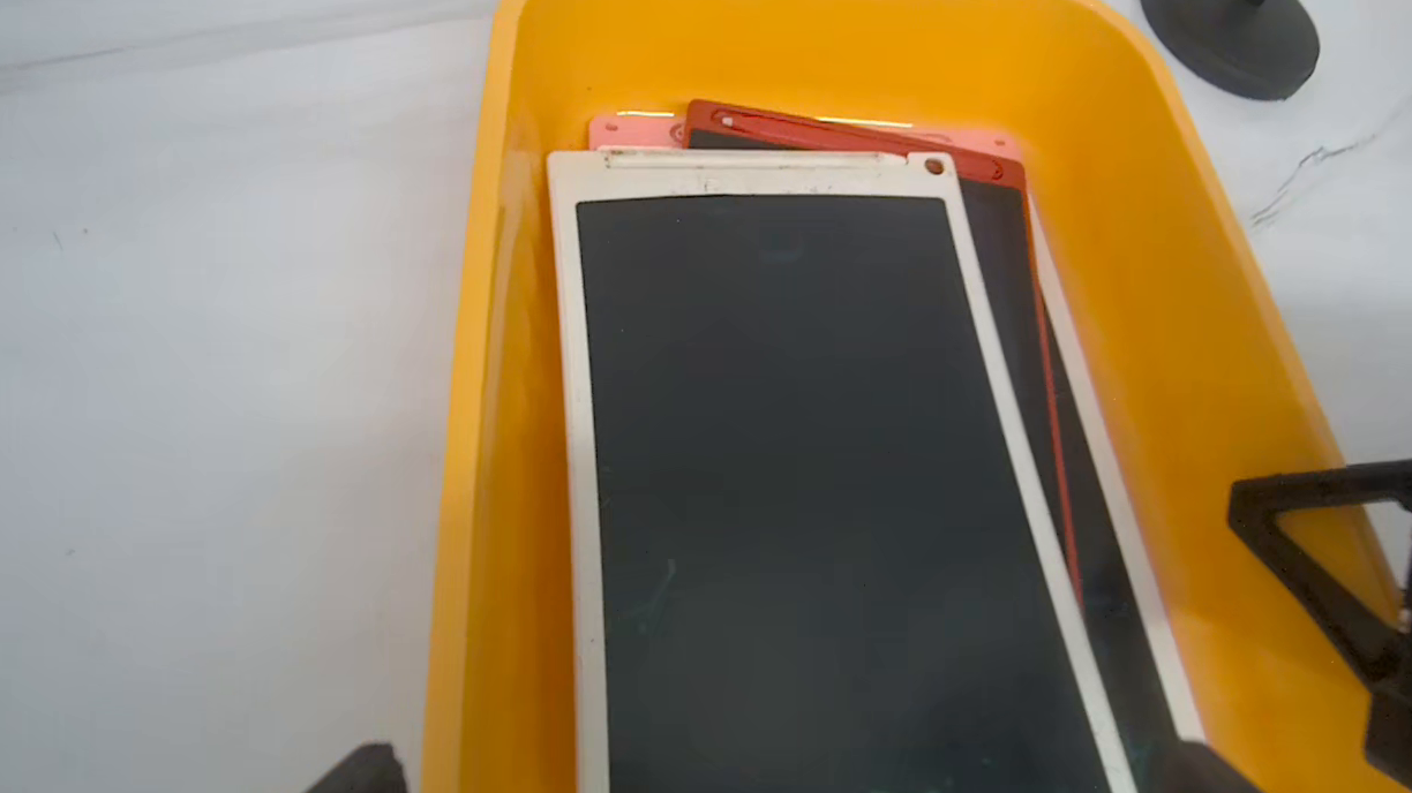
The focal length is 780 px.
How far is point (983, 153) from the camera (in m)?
0.323
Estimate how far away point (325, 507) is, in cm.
23.3
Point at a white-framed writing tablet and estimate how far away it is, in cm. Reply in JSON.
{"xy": [828, 540], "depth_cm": 23.6}
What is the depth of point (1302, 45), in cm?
45.9
